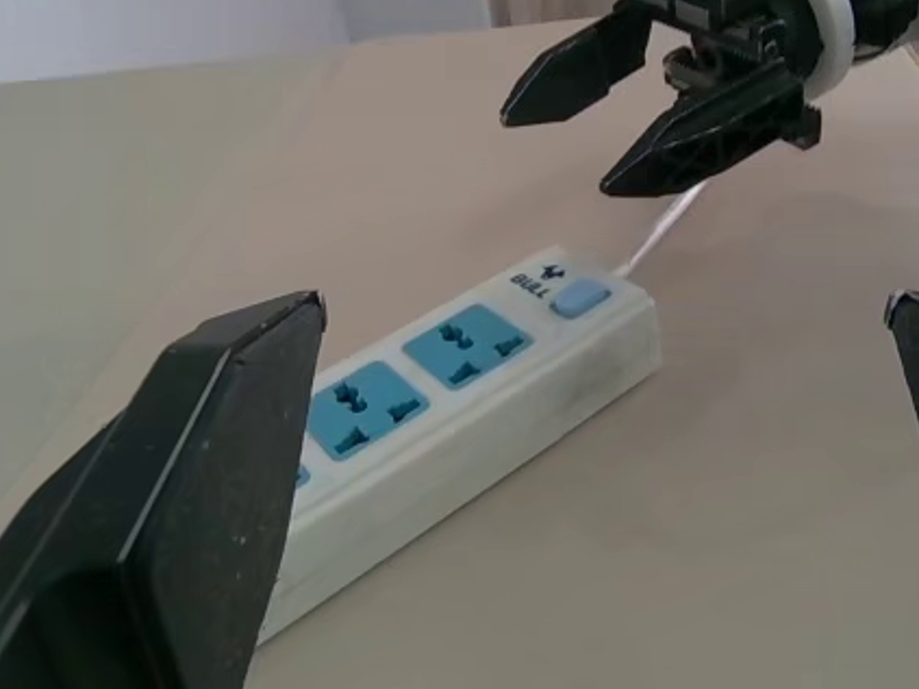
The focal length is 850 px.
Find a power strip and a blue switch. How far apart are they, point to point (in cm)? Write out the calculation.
Power strip: pixel (424, 418), depth ~ 27.2 cm
Blue switch: pixel (578, 296), depth ~ 30.8 cm
Difference across the image ~ 6.4 cm
Depth difference = 30.8 - 27.2 = 3.6 cm
Total distance = sqrt(difference across the image**2 + depth difference**2) = sqrt(6.4**2 + 3.6**2) = 7.3 cm
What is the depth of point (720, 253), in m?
0.379
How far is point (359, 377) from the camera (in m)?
0.293
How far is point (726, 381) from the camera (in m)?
0.310
